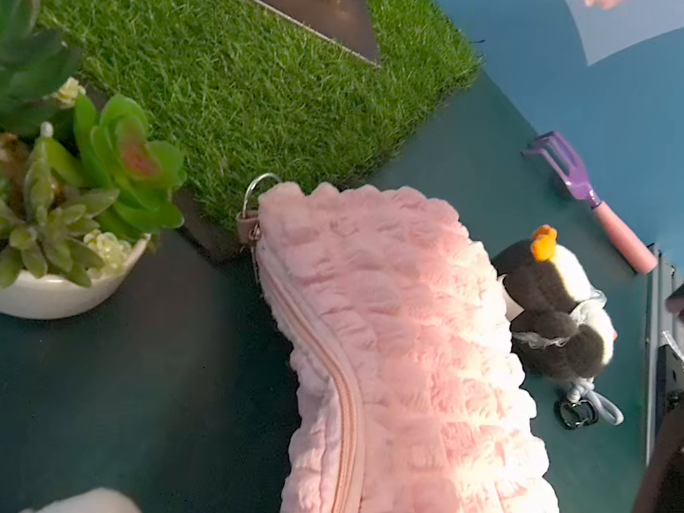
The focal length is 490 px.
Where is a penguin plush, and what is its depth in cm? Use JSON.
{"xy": [560, 323], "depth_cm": 32.7}
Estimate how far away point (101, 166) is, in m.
0.167
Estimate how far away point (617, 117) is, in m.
0.625
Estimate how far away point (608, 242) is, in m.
0.573
